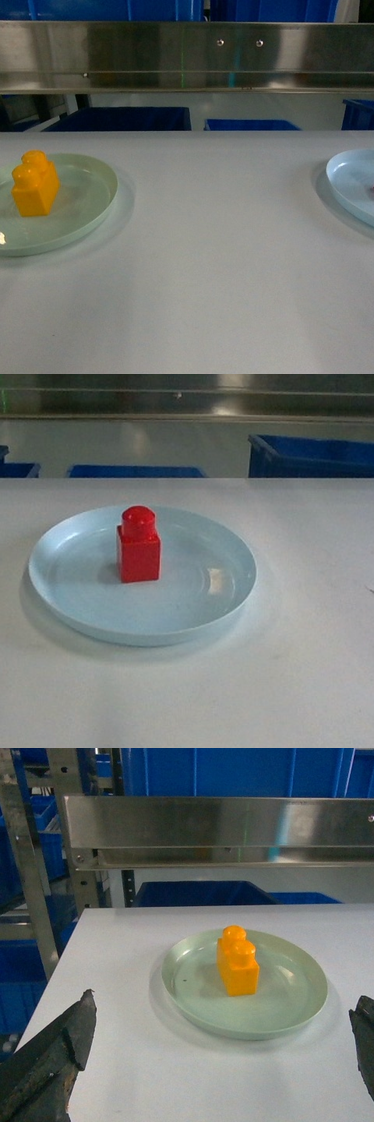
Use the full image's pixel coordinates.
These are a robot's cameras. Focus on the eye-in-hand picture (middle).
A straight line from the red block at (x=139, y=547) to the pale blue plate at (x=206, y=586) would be 6cm long.
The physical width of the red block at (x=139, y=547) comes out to 3cm.
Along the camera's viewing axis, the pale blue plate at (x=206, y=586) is 40cm out.
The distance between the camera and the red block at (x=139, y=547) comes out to 38cm.
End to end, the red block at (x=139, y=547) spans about 6cm.
